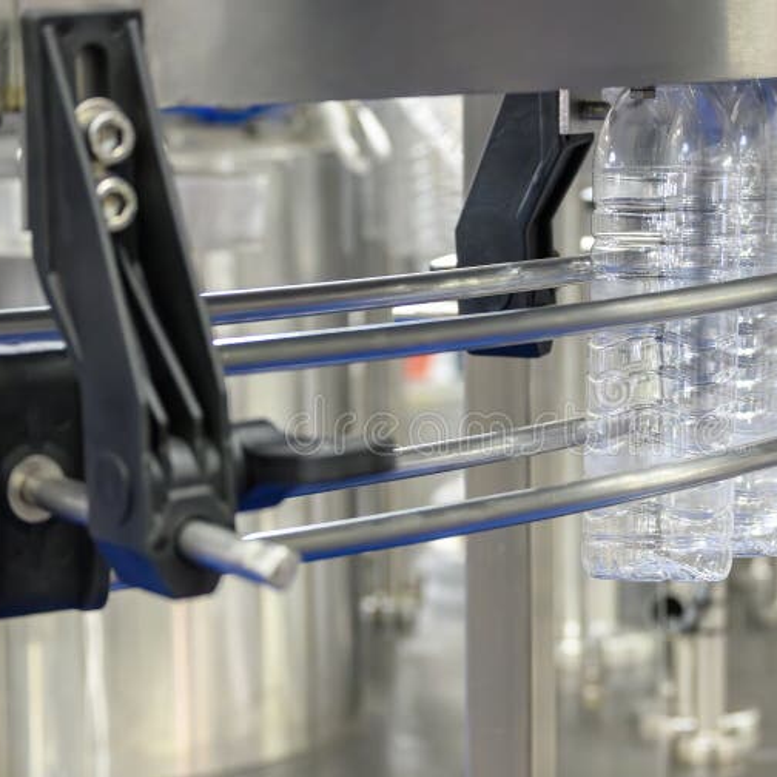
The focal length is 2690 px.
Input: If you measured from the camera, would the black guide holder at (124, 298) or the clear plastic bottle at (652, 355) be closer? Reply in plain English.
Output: It looks like the black guide holder is nearer.
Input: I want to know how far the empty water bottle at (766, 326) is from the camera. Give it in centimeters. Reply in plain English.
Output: About 114.5 centimeters.
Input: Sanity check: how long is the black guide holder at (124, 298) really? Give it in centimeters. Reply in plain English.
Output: Around 18.3 centimeters, longest side.
